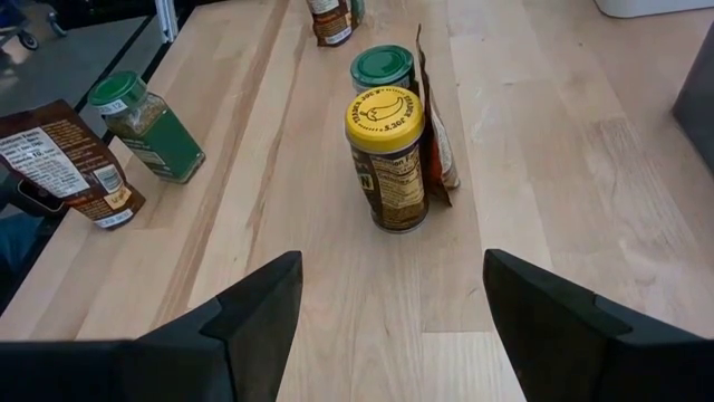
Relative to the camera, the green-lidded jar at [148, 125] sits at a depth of 319 mm.
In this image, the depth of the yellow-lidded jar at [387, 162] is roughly 223 mm.
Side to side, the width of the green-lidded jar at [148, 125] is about 52 mm.
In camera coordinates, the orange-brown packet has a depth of 310 mm.
